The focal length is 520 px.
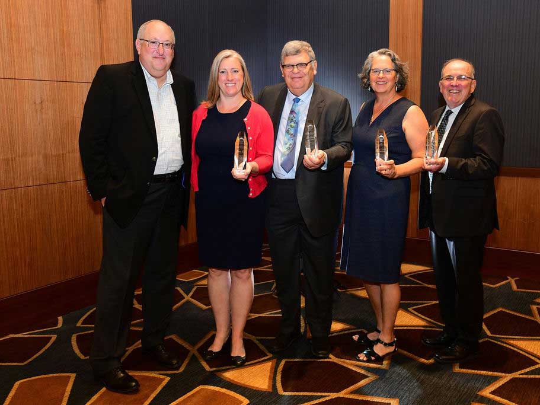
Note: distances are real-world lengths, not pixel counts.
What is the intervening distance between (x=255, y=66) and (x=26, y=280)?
3.75 meters

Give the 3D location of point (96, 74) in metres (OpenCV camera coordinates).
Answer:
(-0.87, -0.64, 2.60)

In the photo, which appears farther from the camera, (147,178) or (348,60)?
(348,60)

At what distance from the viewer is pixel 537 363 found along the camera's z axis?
118 inches

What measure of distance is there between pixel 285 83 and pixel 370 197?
0.81 m

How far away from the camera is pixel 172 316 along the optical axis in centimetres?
378

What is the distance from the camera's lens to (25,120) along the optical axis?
3.91 meters

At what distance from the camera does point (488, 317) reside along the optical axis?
374 cm

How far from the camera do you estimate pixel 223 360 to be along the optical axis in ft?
9.93

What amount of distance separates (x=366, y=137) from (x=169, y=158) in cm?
108

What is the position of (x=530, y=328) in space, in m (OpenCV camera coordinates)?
(1.78, 0.86, 3.52)

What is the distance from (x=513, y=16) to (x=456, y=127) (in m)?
2.99

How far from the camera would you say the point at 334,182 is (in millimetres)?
2938

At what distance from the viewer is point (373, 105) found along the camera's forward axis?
2.98 metres

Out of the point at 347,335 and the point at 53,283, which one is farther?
the point at 53,283

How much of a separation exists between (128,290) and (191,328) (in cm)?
94

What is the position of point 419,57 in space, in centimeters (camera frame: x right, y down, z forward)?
(164, -159, 565)

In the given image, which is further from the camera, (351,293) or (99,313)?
(351,293)

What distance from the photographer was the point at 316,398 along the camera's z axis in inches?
103

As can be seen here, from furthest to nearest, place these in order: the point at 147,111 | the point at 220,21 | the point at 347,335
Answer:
the point at 220,21 > the point at 347,335 > the point at 147,111

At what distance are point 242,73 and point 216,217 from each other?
79cm

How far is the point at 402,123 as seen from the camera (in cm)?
276

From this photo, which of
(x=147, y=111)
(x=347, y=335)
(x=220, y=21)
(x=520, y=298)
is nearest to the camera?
(x=147, y=111)
